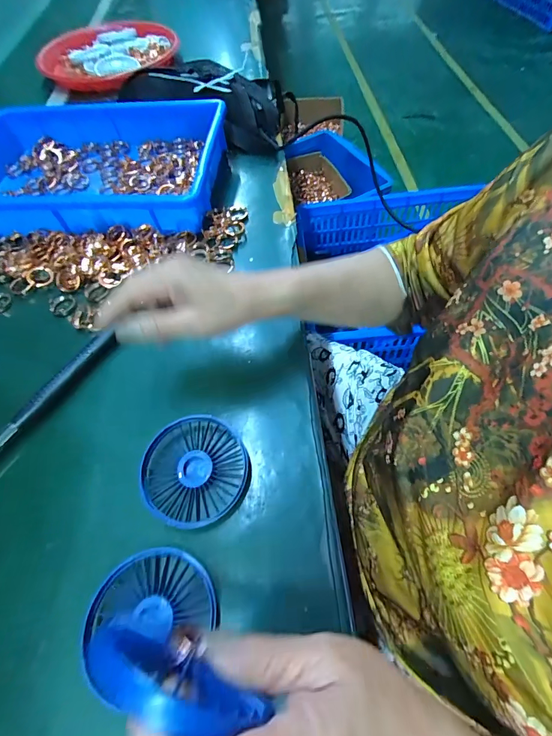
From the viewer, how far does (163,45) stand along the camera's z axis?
67.5cm

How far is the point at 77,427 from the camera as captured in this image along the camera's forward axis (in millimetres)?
343

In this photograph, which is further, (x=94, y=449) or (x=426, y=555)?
(x=94, y=449)

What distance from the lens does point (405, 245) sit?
1.166 ft

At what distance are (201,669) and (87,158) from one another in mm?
632

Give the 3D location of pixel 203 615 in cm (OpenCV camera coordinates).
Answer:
(-5.1, 17.5, 26.5)

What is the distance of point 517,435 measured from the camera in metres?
0.190

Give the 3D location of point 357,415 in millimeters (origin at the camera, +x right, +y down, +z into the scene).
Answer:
(124, 69, 541)

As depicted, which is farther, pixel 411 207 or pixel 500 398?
pixel 411 207

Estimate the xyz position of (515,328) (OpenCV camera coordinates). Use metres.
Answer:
(0.139, -0.023, 0.202)

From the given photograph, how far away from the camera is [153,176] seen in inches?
19.52

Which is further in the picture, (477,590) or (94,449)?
(94,449)

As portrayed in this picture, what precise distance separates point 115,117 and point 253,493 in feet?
1.841

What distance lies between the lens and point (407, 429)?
0.833 ft

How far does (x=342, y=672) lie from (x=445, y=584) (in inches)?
3.33

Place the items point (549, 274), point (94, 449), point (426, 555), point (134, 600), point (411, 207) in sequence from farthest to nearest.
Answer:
point (411, 207), point (94, 449), point (134, 600), point (426, 555), point (549, 274)

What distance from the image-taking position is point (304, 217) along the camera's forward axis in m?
0.982

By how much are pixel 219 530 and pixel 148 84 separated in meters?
0.652

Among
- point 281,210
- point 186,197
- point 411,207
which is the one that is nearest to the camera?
point 186,197

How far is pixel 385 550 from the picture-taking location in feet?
1.036

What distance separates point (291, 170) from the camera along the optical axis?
1.240 meters

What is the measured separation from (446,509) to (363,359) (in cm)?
37.7

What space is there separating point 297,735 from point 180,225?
17.76 inches
